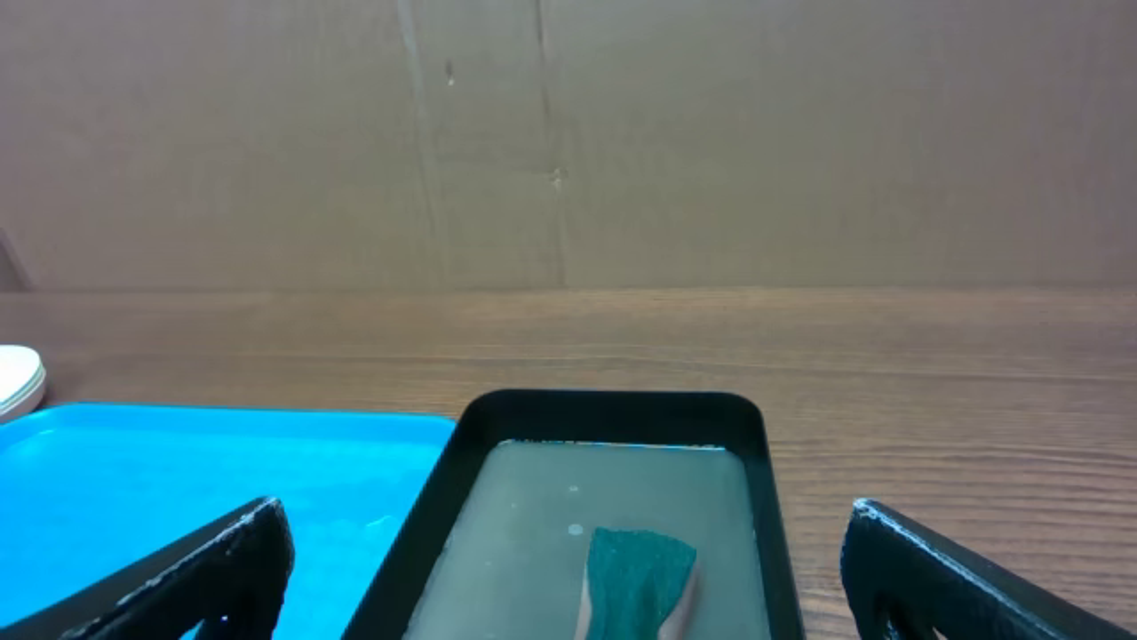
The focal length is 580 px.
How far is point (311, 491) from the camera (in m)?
0.38
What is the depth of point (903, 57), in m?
0.49
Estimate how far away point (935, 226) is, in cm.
54.6
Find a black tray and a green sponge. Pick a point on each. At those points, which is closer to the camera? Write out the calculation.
Black tray: pixel (539, 416), depth ~ 39.6 cm
Green sponge: pixel (642, 562), depth ~ 29.4 cm
Comparison: 29.4 < 39.6
Answer: green sponge
